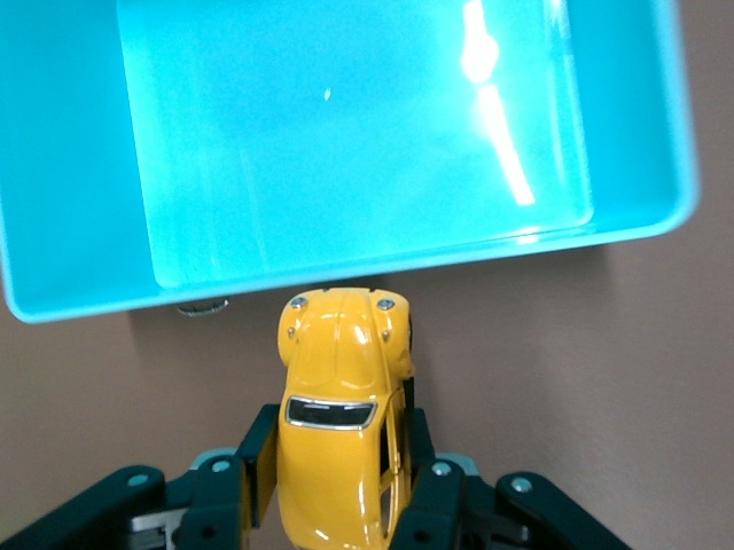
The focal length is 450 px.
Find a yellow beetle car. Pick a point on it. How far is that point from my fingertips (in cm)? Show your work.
Where the fingertips would meet: pixel (342, 447), depth ≈ 16.4 cm
Yellow beetle car: pixel (342, 413), depth ≈ 14.0 cm
Ahead = object depth - fingertip depth = 14.0 - 16.4 = -2.4 cm
Right of the fingertips ≈ 0.1 cm
Down from the fingertips ≈ -2.0 cm
Distance = sqrt(ahead^2 + right^2 + down^2) = sqrt((-2.4)^2 + 0.1^2 + (-2.0)^2) = 3.1 cm
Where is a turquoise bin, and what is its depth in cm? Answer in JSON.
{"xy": [69, 160], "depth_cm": 26.9}
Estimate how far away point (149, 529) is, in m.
0.103
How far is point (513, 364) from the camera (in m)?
0.270
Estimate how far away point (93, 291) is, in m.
0.271
